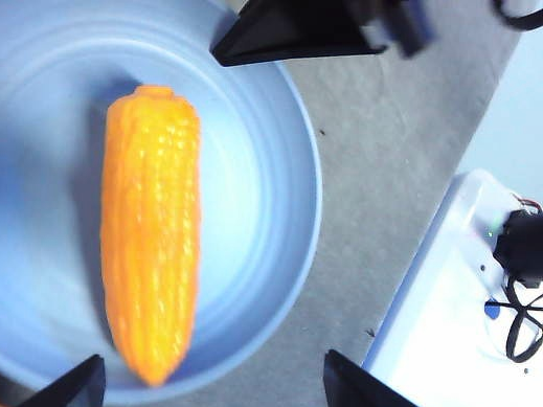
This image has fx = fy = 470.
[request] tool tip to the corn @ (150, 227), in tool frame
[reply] Left 1.3in, then up 0.1in, then forward 4.4in
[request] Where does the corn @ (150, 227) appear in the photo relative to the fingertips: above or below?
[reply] Above
